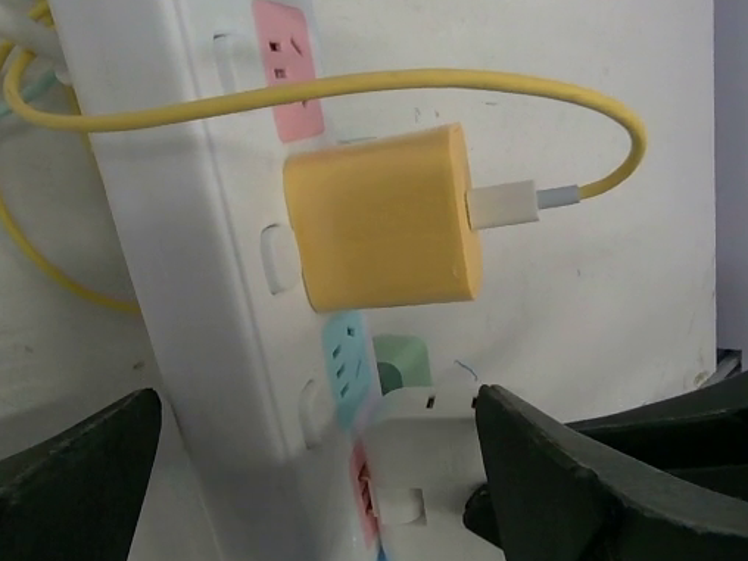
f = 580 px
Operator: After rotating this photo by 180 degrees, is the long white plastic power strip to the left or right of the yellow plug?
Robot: right
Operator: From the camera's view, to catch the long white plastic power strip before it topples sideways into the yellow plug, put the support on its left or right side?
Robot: right
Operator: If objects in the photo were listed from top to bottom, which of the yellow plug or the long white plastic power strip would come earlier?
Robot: the long white plastic power strip
